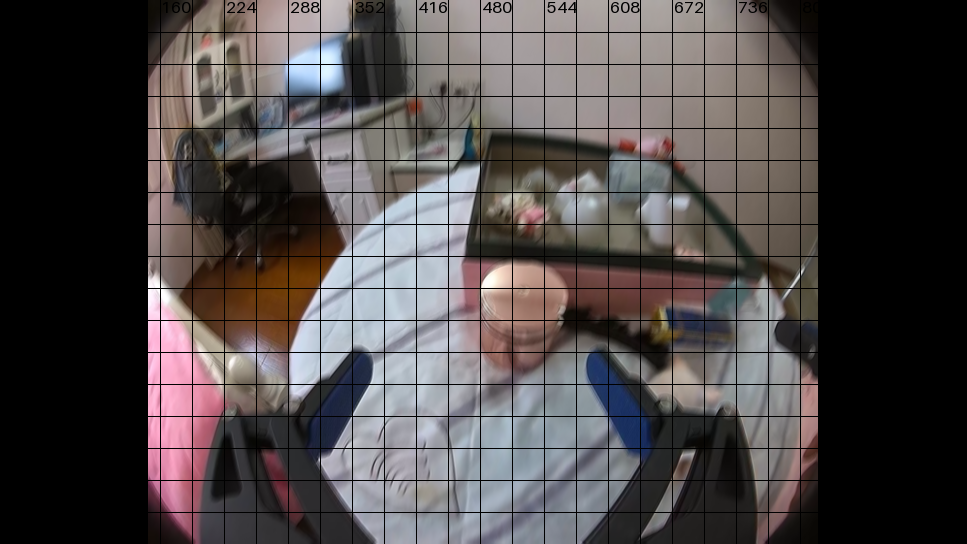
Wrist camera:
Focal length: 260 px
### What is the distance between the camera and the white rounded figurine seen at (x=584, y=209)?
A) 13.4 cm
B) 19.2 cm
B

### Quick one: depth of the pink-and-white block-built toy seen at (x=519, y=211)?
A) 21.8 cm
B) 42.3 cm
A

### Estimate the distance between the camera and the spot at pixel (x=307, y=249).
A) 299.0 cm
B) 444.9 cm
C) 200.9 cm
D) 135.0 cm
D

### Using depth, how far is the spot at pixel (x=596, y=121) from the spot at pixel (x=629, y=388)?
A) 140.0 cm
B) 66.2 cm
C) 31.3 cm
A

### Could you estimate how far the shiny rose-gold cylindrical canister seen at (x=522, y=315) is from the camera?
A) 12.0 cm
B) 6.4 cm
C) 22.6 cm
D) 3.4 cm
A

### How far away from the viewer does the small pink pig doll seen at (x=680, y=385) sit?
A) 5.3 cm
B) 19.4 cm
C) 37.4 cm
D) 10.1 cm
D

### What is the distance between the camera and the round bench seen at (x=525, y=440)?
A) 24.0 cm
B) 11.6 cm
B

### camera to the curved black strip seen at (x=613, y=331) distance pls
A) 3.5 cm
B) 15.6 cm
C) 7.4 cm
B

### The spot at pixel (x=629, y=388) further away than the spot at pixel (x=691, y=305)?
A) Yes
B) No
B

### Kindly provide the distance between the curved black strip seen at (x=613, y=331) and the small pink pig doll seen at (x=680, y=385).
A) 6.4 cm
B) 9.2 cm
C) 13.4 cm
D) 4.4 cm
A

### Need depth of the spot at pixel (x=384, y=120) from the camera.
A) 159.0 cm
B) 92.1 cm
B

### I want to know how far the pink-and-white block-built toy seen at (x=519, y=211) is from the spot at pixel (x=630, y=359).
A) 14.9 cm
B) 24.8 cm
A

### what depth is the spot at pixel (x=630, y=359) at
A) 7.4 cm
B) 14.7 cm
B

